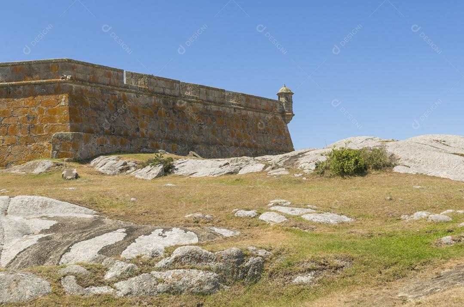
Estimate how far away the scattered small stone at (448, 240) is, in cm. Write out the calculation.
Edge pixels: (439, 240), (453, 237)
Actual size ≈ 30.6 cm
Size in pixels = √((453 − 439)² + (240 − 237)²) = 14 px
Focal length ≈ 480 px
Depth = focal length × actual size / size in pixels = 480 × 30.6 / 14 = 1049.1 cm
